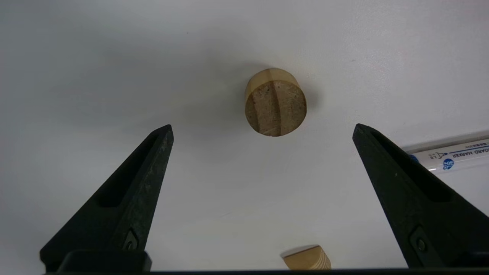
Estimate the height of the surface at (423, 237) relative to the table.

9.0 centimetres

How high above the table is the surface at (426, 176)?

7.3 centimetres

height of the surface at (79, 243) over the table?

9.9 centimetres

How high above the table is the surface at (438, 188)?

7.8 centimetres

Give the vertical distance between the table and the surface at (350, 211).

0.0 centimetres

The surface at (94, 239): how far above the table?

9.8 centimetres

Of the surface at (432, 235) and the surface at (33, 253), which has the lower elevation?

The surface at (33, 253)

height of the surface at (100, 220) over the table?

9.2 centimetres

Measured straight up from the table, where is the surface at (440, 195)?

8.1 centimetres

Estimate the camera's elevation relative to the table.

13.9 centimetres

